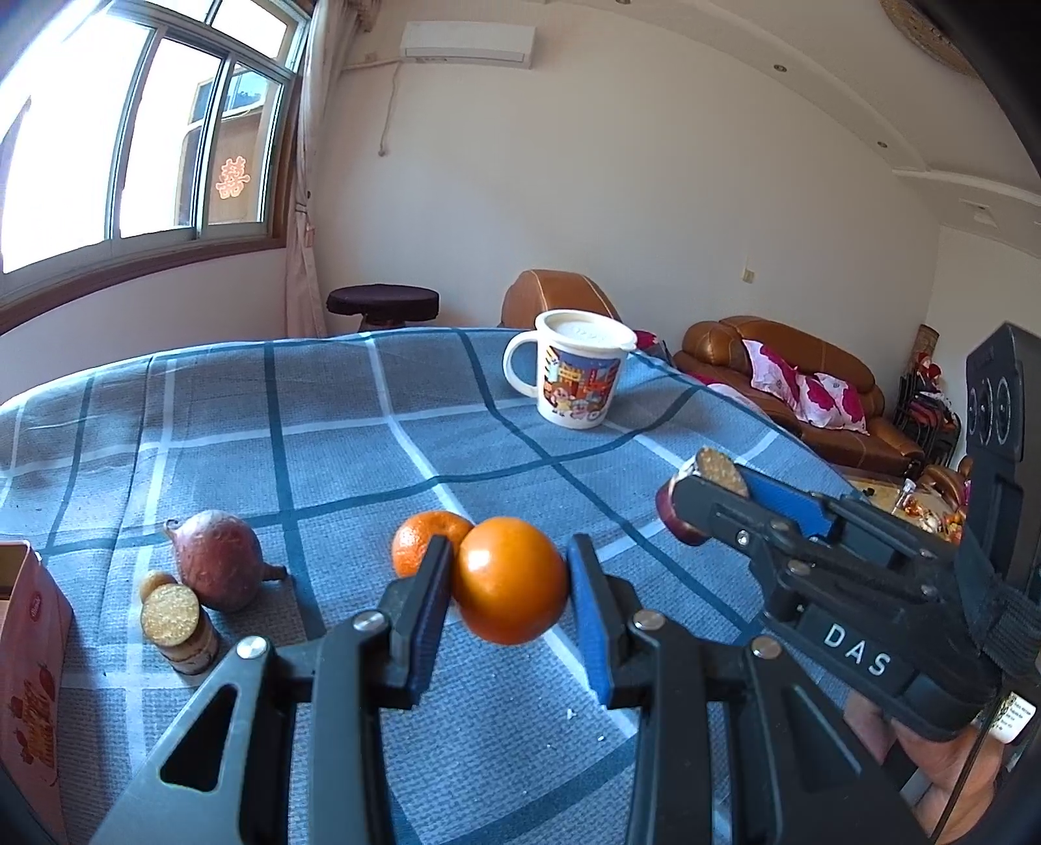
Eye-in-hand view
Operator: Does a band rising from the image's bottom edge touch the white printed mug before it touches the orange near x=507, y=576?
Robot: no
Operator: Assuming the orange near x=507, y=576 and the white printed mug were identical in real size, which would cover fewer pixels, the white printed mug or the orange near x=507, y=576?
Robot: the white printed mug
Operator: For an observer way out past the orange near x=507, y=576 and the white printed mug, facing the camera, which would be the foreground object, the orange near x=507, y=576 or the white printed mug?
Robot: the white printed mug
Operator: To drag a selection box from the center of the white printed mug to the center of the orange near x=507, y=576 in top-origin pixel coordinates, would the y displacement be negative or positive?
Robot: positive
